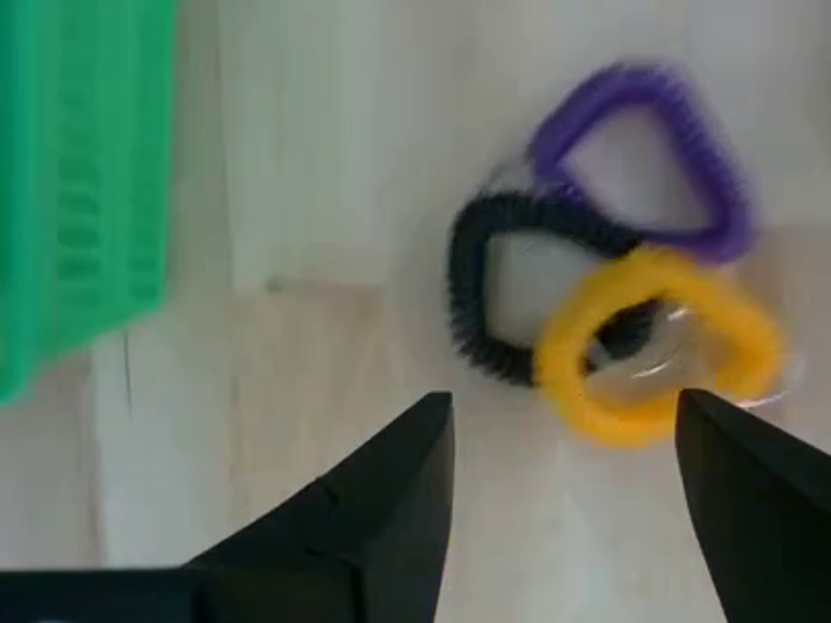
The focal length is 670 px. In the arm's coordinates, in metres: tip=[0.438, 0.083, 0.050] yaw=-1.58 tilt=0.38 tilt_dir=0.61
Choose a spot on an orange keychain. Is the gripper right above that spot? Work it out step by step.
Orange keychain: pixel (653, 348)
Going straight down, the gripper lands at: (610, 376)
Error right in the image ≈ 0.010 m
Error up in the image ≈ 0.007 m
Image right, in the arm's axes = (cos(yaw), sin(yaw)) = (cos(-1.58), sin(-1.58)) = (-0.009, -1.000)
Image up, in the arm's axes = (-sin(yaw), cos(yaw)) = (1.000, -0.009)
Move = error right × image right + error up × image up = 0.010 × (-0.009, -1.000) + 0.007 × (1.000, -0.009) = (0.007, -0.010) m
New position = tip + move = (0.438, 0.083) + (0.007, -0.010) = (0.445, 0.073) m
Length of the move = √(0.007² + (-0.010)²) = 0.012 m
Lined up (within 0.02 m)? 0.012 < 0.02, so yes
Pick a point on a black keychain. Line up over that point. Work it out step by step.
Black keychain: pixel (476, 284)
Going straight down, the gripper lands at: (610, 376)
Error right in the image ≈ -0.033 m
Error up in the image ≈ 0.023 m
Image right, in the arm's axes = (cos(yaw), sin(yaw)) = (cos(-1.58), sin(-1.58)) = (-0.009, -1.000)
Image up, in the arm's axes = (-sin(yaw), cos(yaw)) = (1.000, -0.009)
Move = error right × image right + error up × image up = -0.033 × (-0.009, -1.000) + 0.023 × (1.000, -0.009) = (0.023, 0.033) m
New position = tip + move = (0.438, 0.083) + (0.023, 0.033) = (0.461, 0.116) m
Length of the move = √(0.023² + 0.033²) = 0.040 m
Lined up already (within 0.02 m)? 0.040 ≥ 0.02, so no
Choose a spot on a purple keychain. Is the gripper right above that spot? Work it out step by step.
Purple keychain: pixel (642, 153)
Going straight down, the gripper lands at: (610, 376)
Error right in the image ≈ 0.007 m
Error up in the image ≈ 0.054 m
Image right, in the arm's axes = (cos(yaw), sin(yaw)) = (cos(-1.58), sin(-1.58)) = (-0.009, -1.000)
Image up, in the arm's axes = (-sin(yaw), cos(yaw)) = (1.000, -0.009)
Move = error right × image right + error up × image up = 0.007 × (-0.009, -1.000) + 0.054 × (1.000, -0.009) = (0.054, -0.007) m
New position = tip + move = (0.438, 0.083) + (0.054, -0.007) = (0.492, 0.076) m
Length of the move = √(0.054² + (-0.007)²) = 0.054 m
Lined up (within 0.02 m)? 0.054 ≥ 0.02, so no
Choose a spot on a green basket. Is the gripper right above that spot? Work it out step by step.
Green basket: pixel (17, 153)
Going straight down, the gripper lands at: (610, 376)
Error right in the image ≈ -0.107 m
Error up in the image ≈ 0.048 m
Image right, in the arm's axes = (cos(yaw), sin(yaw)) = (cos(-1.58), sin(-1.58)) = (-0.009, -1.000)
Image up, in the arm's axes = (-sin(yaw), cos(yaw)) = (1.000, -0.009)
Move = error right × image right + error up × image up = -0.107 × (-0.009, -1.000) + 0.048 × (1.000, -0.009) = (0.049, 0.107) m
New position = tip + move = (0.438, 0.083) + (0.049, 0.107) = (0.487, 0.190) m
Length of the move = √(0.049² + 0.107²) = 0.118 m
Lined up (within 0.02 m)? 0.118 ≥ 0.02, so no
